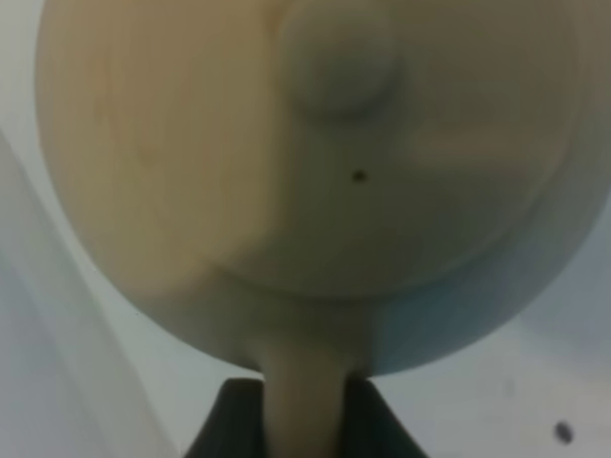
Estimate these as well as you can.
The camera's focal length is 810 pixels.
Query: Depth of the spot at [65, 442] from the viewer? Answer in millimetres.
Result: 401 millimetres
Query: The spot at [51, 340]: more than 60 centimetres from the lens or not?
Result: no
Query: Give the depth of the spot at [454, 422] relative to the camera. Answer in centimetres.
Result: 27 centimetres
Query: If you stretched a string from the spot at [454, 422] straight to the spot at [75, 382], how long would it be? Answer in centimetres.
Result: 21 centimetres
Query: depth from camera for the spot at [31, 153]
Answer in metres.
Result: 0.35 metres
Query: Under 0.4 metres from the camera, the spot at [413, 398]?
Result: yes
